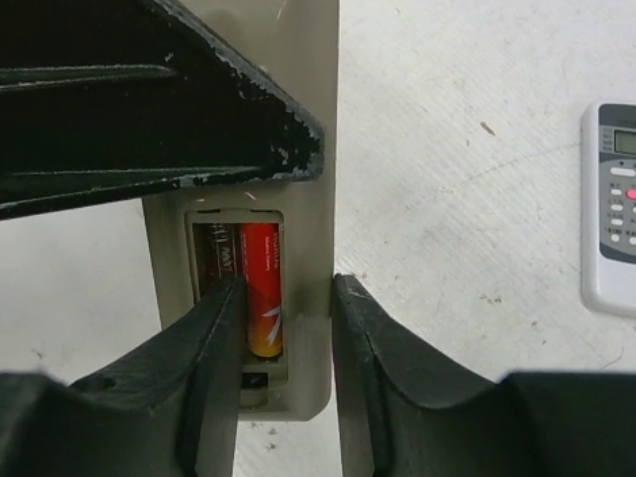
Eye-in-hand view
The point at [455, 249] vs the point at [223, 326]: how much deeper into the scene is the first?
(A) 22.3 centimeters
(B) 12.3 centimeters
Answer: A
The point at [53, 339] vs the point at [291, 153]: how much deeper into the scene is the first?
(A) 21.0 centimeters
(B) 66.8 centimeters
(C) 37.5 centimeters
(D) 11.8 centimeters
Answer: A
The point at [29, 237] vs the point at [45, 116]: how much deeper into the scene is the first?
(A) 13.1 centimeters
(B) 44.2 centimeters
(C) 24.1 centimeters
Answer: C
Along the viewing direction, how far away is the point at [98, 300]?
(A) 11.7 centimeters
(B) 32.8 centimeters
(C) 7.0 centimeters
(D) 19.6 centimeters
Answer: B
